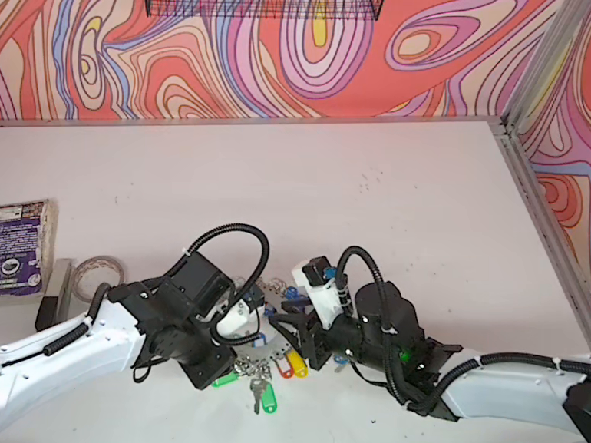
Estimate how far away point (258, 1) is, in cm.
107.8
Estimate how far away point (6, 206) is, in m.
1.057
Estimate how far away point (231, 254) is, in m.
0.723
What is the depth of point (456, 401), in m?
0.622
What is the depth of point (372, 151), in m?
1.237
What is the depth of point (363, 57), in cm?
117.1
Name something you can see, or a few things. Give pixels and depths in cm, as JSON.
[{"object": "purple book", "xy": [14, 262], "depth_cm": 97.5}]
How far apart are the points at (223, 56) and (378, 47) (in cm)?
31.9
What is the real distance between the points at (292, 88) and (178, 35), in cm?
28.2
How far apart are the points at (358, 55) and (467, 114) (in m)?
0.328
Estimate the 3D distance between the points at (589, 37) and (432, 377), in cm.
76.7
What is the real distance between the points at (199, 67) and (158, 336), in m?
0.707
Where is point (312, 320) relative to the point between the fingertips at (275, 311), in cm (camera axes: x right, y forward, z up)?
4.2, -8.8, 0.8
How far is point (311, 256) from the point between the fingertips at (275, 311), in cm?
12.8
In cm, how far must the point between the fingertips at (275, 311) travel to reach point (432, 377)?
26.5
